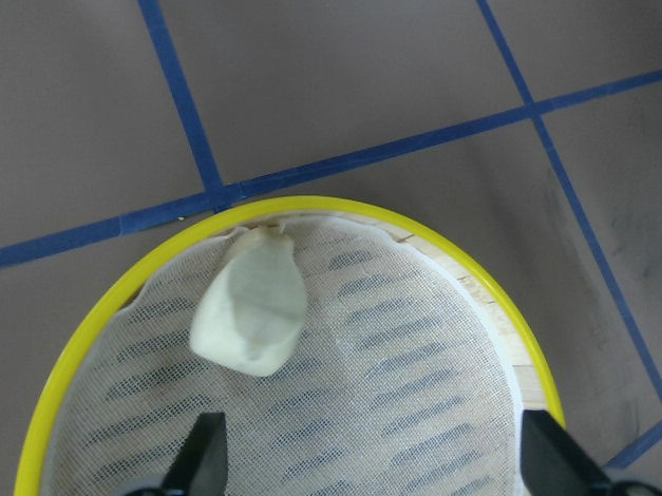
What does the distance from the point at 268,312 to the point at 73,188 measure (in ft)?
0.408

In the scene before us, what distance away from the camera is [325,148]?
28.9cm

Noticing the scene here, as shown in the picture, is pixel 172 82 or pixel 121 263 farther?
pixel 172 82

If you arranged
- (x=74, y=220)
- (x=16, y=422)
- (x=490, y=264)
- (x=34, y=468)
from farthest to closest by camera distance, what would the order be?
(x=490, y=264) > (x=74, y=220) > (x=16, y=422) > (x=34, y=468)

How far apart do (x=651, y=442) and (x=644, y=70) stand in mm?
302

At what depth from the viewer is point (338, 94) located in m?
0.300

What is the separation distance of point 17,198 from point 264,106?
0.134 metres

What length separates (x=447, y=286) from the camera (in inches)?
9.91

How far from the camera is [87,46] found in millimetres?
254

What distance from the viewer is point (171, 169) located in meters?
0.255

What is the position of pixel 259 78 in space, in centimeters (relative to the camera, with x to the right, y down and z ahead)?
(-4.2, -9.9, 28.4)

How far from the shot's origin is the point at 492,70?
0.350 m

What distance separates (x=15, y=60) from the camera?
0.240 meters

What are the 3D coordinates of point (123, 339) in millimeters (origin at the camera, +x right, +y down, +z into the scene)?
(-88, 39, 207)

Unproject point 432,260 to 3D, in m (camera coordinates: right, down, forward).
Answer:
(0.050, 0.006, 0.241)

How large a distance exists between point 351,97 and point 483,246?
0.126 m

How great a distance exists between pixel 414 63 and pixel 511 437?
237 millimetres

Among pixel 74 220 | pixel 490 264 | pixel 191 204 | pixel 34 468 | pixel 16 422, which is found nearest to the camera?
pixel 34 468

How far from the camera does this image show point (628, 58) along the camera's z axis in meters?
0.409

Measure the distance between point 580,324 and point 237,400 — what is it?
233 millimetres

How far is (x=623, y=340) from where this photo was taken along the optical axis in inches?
13.14

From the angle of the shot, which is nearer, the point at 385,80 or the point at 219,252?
the point at 219,252

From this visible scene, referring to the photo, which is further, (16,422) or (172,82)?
(172,82)
